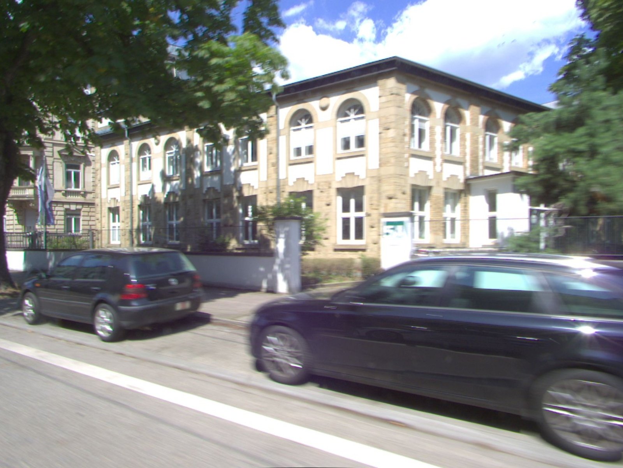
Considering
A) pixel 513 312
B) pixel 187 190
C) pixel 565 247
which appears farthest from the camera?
pixel 187 190

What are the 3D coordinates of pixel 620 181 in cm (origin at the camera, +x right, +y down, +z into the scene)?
(695, -114, 872)

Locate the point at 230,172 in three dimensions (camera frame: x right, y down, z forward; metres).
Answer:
(-4.09, -2.95, 19.20)

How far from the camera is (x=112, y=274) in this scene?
621cm

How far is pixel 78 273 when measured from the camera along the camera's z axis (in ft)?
21.7

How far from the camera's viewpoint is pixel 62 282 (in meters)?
6.72

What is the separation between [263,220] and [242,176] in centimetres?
870

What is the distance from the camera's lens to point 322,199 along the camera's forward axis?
16.5m

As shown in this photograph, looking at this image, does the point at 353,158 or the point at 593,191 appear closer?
the point at 593,191

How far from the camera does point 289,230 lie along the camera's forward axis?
9.88 meters

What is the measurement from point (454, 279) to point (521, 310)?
1.48 metres

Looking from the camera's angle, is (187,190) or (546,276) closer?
(546,276)

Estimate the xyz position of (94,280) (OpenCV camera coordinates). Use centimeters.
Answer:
(-364, 75, 633)

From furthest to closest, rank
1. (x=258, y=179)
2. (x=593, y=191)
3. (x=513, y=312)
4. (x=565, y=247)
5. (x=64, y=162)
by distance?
1. (x=64, y=162)
2. (x=258, y=179)
3. (x=565, y=247)
4. (x=593, y=191)
5. (x=513, y=312)

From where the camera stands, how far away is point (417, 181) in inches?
610

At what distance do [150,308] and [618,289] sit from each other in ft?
19.0

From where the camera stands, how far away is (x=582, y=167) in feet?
31.0

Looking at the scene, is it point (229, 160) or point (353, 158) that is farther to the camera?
point (229, 160)

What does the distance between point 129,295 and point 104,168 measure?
22.3 metres

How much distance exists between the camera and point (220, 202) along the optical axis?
20.4 m

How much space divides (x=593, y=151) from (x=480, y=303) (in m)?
8.74

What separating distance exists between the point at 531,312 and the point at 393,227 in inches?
168

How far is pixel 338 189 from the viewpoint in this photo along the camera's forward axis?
16.3 meters
